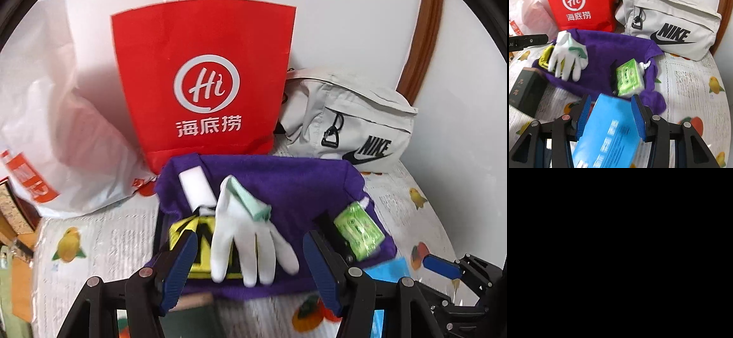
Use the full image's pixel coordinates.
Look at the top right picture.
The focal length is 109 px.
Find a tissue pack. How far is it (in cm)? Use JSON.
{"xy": [629, 78], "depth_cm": 21.2}
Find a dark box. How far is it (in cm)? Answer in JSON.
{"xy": [526, 90], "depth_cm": 19.3}
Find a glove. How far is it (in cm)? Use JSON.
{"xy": [566, 56], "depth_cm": 25.6}
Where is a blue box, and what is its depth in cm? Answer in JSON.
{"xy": [608, 134], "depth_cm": 13.5}
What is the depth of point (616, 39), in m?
0.336
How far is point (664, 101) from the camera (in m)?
0.214
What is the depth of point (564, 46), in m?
0.270
